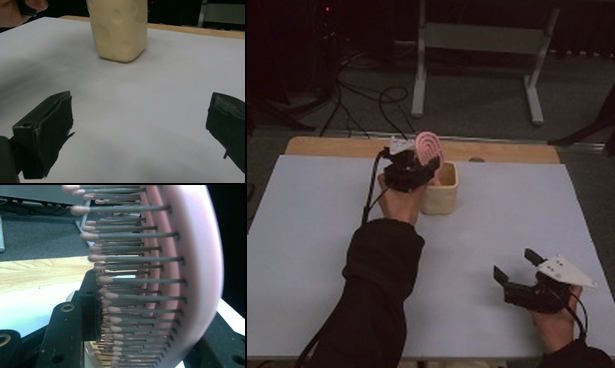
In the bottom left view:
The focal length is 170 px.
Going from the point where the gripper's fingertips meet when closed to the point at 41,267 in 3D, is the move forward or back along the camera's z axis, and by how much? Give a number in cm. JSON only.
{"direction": "forward", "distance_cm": 20.3}

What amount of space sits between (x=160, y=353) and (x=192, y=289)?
38 mm

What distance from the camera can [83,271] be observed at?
0.346 meters

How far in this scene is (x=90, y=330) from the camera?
79mm

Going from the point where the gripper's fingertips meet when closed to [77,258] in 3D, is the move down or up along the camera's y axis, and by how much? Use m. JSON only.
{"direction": "up", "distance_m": 0.050}

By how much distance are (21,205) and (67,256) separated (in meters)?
0.897

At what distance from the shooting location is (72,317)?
0.217 feet

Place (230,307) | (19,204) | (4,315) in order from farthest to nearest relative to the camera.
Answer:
1. (19,204)
2. (230,307)
3. (4,315)

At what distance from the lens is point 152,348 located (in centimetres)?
7.6

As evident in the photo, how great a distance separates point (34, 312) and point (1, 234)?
1300mm

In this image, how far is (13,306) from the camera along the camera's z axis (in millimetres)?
220

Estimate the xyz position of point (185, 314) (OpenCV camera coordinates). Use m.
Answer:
(0.022, 0.013, 0.061)

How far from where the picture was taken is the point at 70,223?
1.731m

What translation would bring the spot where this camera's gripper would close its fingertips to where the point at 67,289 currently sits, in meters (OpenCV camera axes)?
(-0.094, 0.015, 0.164)

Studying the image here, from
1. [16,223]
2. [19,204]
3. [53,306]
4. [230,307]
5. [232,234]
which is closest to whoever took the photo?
[53,306]

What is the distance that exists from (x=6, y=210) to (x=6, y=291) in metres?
1.688

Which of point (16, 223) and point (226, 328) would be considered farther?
point (16, 223)

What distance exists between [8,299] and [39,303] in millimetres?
42

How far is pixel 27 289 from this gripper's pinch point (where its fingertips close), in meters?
0.202

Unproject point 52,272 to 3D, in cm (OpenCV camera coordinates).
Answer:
(-13.7, -0.8, 31.5)

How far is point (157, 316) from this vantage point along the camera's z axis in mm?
68

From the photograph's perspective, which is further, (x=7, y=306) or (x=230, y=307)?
(x=230, y=307)

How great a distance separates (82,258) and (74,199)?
4.390 feet

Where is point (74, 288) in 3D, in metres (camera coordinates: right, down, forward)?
(-0.084, 0.021, 0.287)

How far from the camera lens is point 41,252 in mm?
1252

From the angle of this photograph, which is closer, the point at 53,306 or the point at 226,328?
the point at 226,328

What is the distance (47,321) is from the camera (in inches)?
8.78
